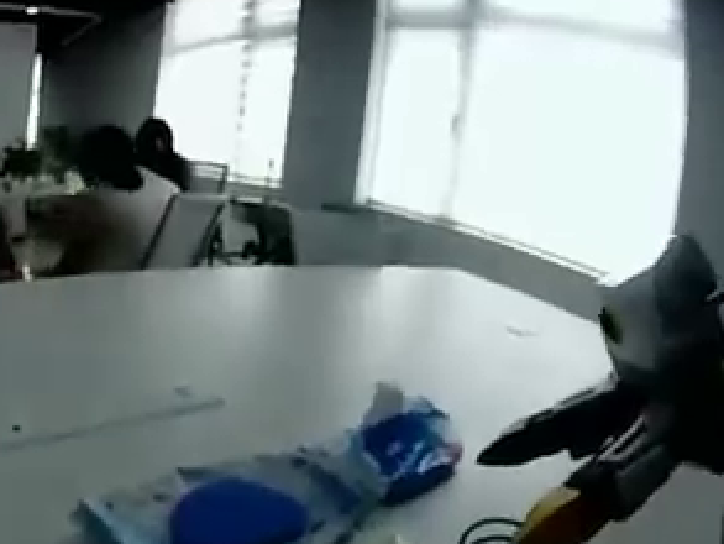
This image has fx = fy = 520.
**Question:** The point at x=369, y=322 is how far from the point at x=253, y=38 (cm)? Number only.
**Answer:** 350.6

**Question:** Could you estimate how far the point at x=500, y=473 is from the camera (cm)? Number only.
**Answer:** 52.4

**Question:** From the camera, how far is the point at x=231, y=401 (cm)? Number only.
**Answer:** 56.1

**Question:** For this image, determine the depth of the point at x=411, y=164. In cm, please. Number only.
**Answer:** 300.9

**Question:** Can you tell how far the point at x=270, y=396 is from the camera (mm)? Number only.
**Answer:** 592

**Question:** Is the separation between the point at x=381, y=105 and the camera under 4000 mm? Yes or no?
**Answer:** Yes.

